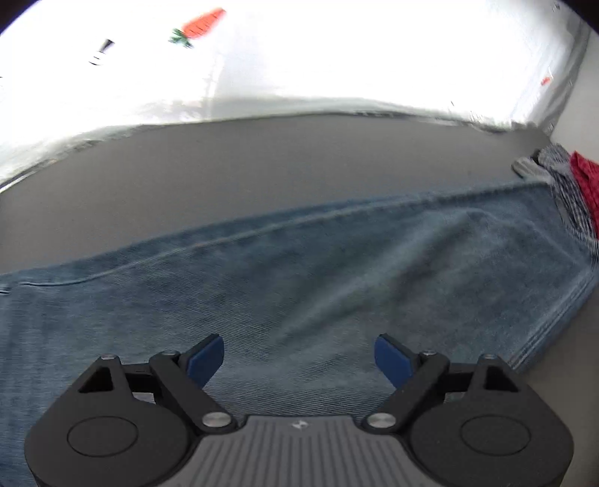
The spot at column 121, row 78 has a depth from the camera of 260 mm.
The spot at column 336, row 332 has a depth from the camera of 154 mm.
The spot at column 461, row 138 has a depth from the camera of 354 mm.
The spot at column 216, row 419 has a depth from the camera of 61 mm.
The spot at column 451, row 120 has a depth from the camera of 401 mm.
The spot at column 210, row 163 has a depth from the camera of 231 mm.
